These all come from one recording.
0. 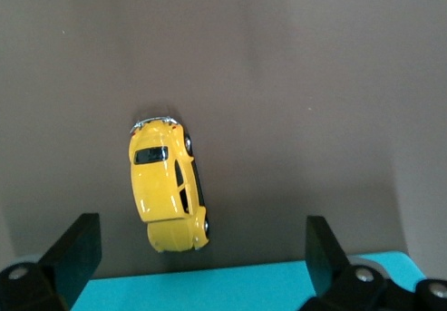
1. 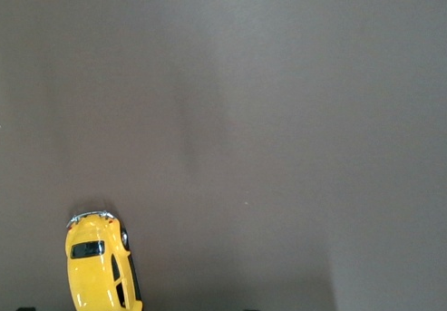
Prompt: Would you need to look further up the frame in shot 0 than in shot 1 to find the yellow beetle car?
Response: yes

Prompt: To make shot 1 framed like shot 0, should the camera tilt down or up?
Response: down

